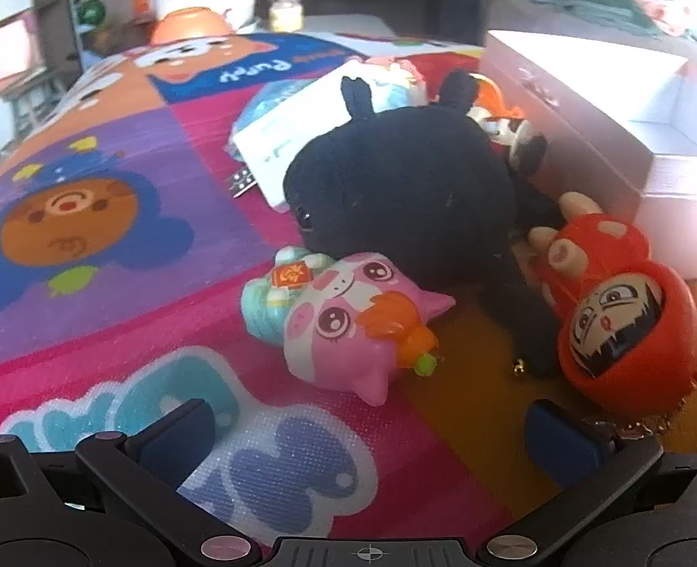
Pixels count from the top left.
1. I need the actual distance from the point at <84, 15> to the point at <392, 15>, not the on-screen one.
199.1 cm
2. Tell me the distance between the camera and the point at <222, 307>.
19.5 cm
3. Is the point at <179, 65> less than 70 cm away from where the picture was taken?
Yes
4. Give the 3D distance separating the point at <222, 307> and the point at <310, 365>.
6.6 cm
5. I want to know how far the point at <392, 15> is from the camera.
291.4 cm
